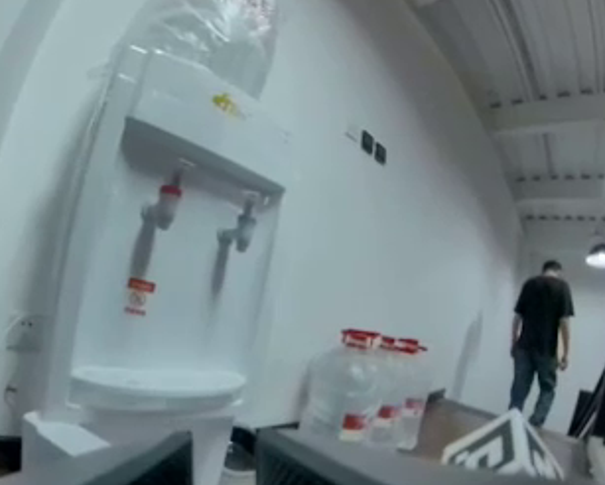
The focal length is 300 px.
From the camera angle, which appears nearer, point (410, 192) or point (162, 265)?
point (162, 265)

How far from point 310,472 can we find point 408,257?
1797 millimetres

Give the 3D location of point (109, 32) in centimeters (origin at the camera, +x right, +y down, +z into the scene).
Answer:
(-45.4, -58.6, 60.3)

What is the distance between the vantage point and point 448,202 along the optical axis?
7.561 ft

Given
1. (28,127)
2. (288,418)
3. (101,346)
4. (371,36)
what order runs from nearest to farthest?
(101,346)
(28,127)
(288,418)
(371,36)

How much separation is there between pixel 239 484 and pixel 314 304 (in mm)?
721

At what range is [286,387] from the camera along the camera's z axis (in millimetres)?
1036

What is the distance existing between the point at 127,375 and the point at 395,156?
5.569 feet

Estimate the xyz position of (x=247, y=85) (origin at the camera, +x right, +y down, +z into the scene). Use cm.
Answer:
(-7.9, -26.6, 47.8)

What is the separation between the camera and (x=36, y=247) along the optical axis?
1.538 feet

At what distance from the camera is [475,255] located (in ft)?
9.594

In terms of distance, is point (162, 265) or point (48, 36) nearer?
point (162, 265)

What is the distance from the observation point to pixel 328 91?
4.218ft

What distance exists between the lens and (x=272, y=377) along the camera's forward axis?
3.231 feet

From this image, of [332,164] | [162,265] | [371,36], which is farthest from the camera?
[371,36]

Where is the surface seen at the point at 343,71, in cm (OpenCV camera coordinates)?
(22.8, -80.3, 139.7)

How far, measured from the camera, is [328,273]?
3.983 ft

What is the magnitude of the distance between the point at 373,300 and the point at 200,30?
1330 millimetres

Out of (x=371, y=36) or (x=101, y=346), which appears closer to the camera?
(x=101, y=346)

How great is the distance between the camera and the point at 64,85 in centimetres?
52.1

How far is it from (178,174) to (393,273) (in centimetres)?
147.7

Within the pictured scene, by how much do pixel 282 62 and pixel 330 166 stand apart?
0.445m

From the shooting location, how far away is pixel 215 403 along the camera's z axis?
1.103 feet
